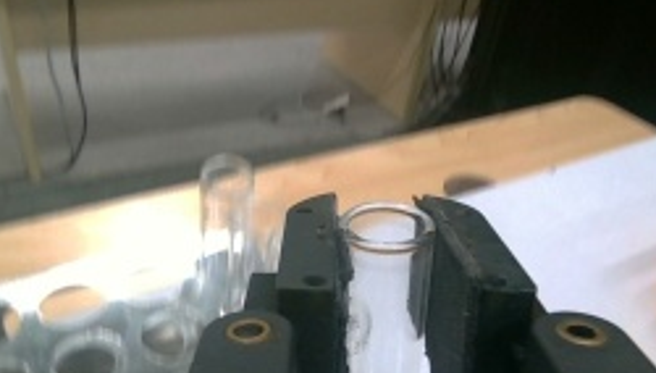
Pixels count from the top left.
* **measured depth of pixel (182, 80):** 2.07 m
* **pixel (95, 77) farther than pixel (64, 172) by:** 0.49 m
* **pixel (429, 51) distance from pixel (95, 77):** 1.14 m
